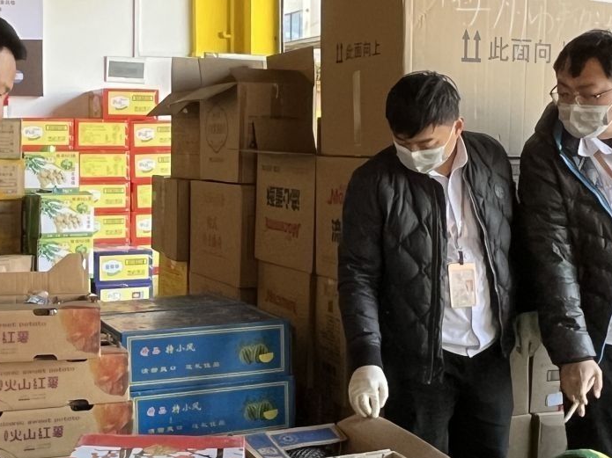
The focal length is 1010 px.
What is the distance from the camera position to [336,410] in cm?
286

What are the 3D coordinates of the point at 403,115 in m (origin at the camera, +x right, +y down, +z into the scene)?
(0.22, -0.26, 2.28)

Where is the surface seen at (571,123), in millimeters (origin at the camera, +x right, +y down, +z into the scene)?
(628, -252, 2405)

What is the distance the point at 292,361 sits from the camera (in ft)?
9.50

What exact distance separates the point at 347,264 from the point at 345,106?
0.61m

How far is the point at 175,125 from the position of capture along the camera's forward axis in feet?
12.7

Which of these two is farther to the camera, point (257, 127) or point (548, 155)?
point (257, 127)

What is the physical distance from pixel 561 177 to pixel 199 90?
1510 mm

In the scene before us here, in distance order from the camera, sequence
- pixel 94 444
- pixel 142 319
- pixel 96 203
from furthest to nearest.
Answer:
pixel 96 203 → pixel 142 319 → pixel 94 444

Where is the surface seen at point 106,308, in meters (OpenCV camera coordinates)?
(-0.59, 0.24, 2.98)

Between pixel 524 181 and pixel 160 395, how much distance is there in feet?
3.52

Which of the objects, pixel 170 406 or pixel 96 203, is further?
pixel 96 203

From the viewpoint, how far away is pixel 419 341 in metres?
2.39

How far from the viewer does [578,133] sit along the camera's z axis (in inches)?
95.0

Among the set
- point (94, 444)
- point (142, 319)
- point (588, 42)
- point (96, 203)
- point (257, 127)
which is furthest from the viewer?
point (96, 203)

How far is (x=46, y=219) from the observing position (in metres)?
6.37

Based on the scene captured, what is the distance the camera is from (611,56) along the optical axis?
2.34 m

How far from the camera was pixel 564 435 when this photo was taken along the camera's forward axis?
8.88 ft

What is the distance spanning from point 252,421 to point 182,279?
131cm

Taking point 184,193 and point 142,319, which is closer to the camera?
point 142,319

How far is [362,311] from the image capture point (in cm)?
235

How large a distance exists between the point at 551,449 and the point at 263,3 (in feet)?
18.7

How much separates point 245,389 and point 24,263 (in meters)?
2.53
